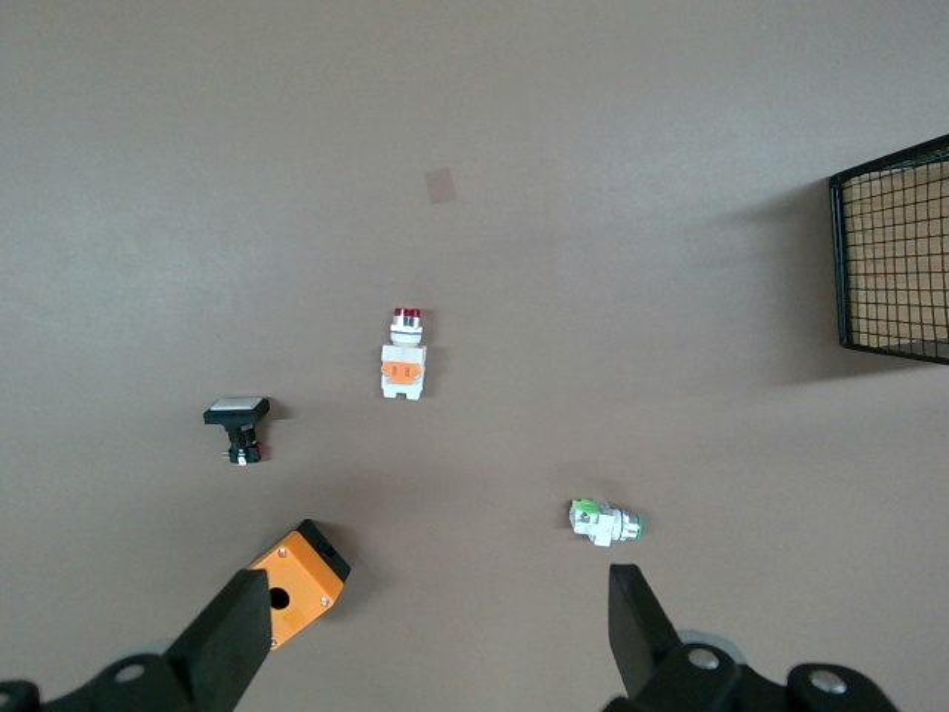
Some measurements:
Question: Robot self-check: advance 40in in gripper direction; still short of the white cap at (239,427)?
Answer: no

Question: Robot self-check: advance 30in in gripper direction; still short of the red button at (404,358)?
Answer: no

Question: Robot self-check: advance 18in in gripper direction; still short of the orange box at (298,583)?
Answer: no

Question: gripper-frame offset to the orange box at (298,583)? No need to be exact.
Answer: 15cm to the left / 16cm down / 33cm forward

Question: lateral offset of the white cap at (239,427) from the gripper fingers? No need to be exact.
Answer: 21cm to the left

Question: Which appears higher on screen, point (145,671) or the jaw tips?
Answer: the jaw tips

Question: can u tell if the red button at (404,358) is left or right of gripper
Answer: left

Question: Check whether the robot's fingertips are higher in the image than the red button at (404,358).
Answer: no

